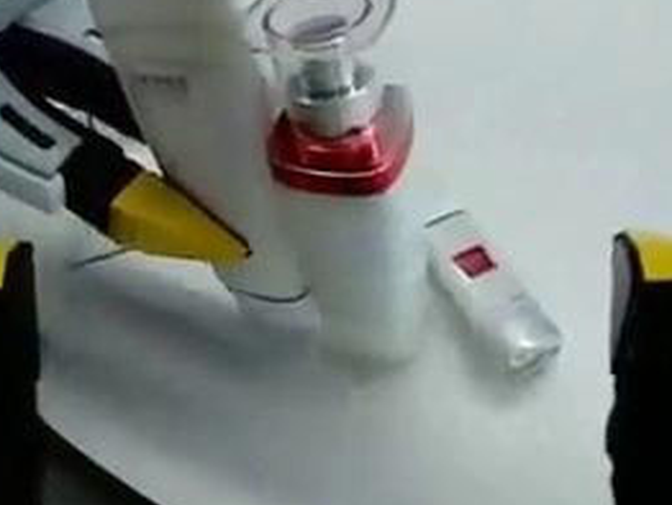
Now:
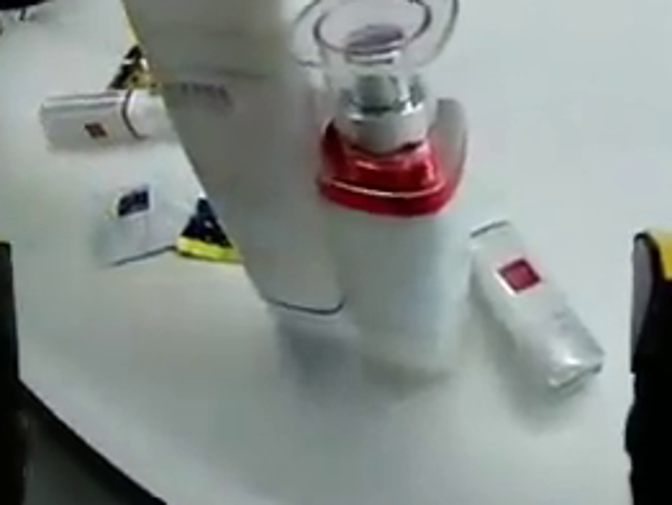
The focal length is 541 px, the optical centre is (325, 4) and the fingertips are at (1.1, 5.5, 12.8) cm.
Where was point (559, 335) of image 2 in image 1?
[515, 317]
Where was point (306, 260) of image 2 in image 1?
[267, 248]
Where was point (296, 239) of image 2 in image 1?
[254, 227]
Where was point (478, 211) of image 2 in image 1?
[434, 201]
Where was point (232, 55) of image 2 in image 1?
[188, 46]
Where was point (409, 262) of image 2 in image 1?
[361, 245]
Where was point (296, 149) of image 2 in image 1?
[249, 135]
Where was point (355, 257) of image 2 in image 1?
[311, 243]
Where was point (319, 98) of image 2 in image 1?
[270, 86]
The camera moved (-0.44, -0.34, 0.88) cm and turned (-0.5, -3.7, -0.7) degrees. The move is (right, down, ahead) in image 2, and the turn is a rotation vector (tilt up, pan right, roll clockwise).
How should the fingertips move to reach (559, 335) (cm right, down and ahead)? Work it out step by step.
Same point in image 1: (515, 317)
Lens distortion: too large to triangulate
Estimated depth ≈ 15.9 cm
Right of the camera ≈ 8.7 cm
Down from the camera ≈ 12.3 cm
From the fingertips = (right, down, depth) − fingertips = (8.7, 12.3, 15.9) − (1.1, 5.5, 12.8) = (7.6, 6.8, 3.1) cm
Between the fingers? no
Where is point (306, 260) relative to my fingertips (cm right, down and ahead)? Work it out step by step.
Same point in image 1: (267, 248)
Lens distortion: too large to triangulate
Estimated depth ≈ 17.2 cm
Right of the camera ≈ -0.7 cm
Down from the camera ≈ 8.9 cm
From the fingertips = (right, down, depth) − fingertips = (-0.7, 8.9, 17.2) − (1.1, 5.5, 12.8) = (-1.8, 3.4, 4.4) cm
Between the fingers? no
